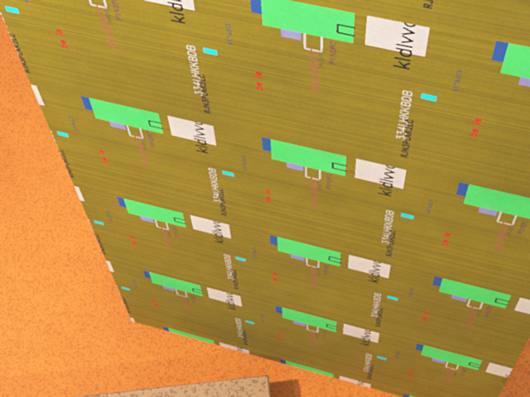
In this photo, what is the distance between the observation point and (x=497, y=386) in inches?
16.45

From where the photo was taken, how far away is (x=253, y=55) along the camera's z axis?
0.873 feet

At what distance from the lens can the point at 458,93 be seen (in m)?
0.253

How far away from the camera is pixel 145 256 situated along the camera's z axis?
1.367 feet

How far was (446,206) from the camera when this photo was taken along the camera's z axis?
0.303m

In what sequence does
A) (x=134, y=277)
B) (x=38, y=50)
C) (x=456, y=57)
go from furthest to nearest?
(x=134, y=277)
(x=38, y=50)
(x=456, y=57)

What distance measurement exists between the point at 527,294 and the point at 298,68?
0.138m

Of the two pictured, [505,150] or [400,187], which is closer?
[505,150]

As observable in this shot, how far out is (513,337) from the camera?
37.0 centimetres

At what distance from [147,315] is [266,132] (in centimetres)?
21.3

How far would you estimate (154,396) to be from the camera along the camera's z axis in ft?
1.477

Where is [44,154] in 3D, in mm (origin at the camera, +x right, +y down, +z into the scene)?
(-142, -29, 564)

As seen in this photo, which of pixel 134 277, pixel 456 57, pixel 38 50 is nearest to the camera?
pixel 456 57

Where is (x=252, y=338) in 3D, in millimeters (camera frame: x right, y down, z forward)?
(-7, 74, 463)

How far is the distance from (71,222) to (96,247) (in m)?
0.025

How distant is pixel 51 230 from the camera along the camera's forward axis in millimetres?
533

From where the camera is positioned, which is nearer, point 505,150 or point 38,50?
point 505,150

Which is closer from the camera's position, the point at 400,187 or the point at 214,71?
the point at 214,71

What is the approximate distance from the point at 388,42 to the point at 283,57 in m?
0.035

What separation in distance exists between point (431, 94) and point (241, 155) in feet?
0.275

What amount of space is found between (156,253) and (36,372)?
0.420 feet

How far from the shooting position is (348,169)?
303 mm

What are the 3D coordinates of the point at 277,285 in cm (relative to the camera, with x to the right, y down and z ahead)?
(0.5, 4.0, 39.9)
